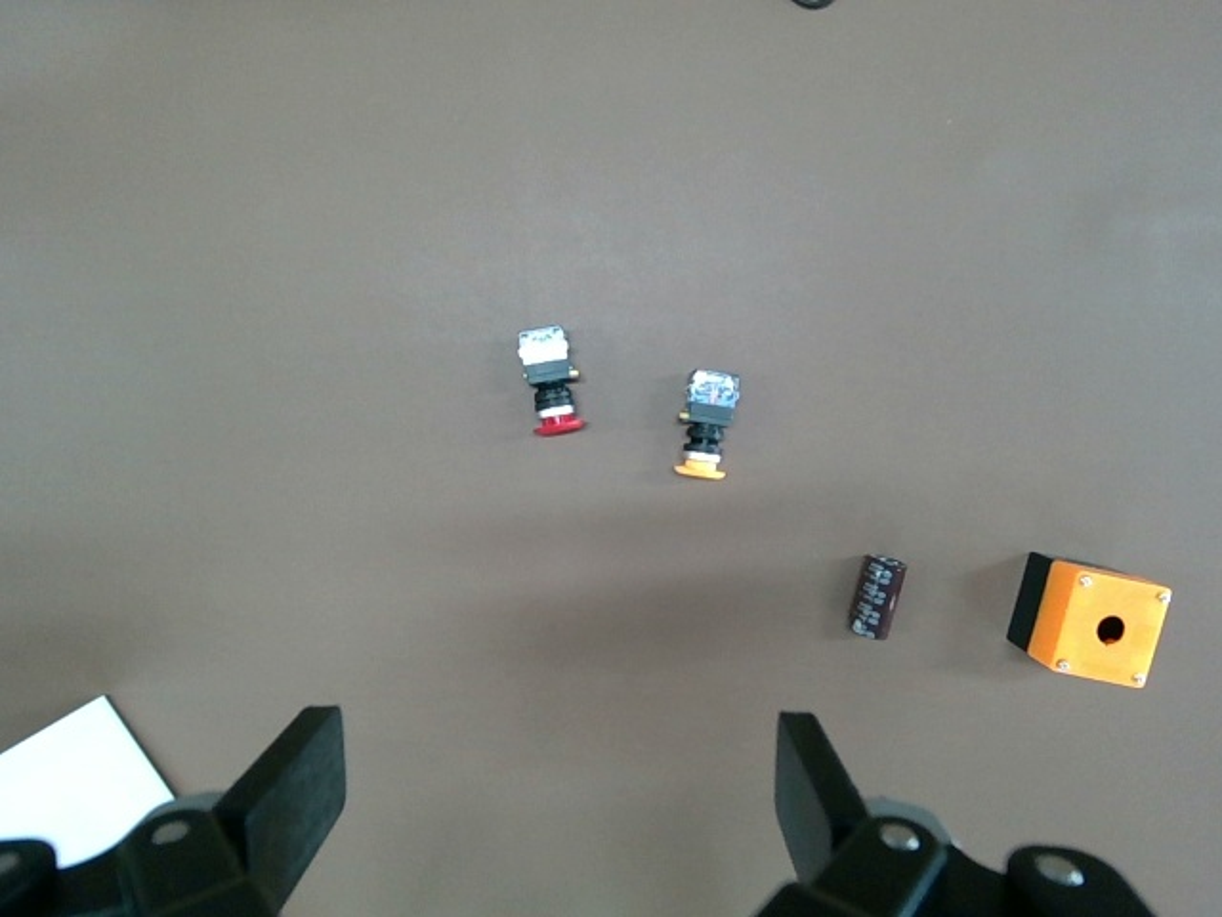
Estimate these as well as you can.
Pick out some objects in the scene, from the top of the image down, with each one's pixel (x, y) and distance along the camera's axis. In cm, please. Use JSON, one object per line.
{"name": "black cylindrical capacitor", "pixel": [881, 579], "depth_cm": 56.8}
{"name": "yellow push button switch", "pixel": [1072, 618], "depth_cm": 53.1}
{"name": "white rectangular object", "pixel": [83, 782], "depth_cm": 54.3}

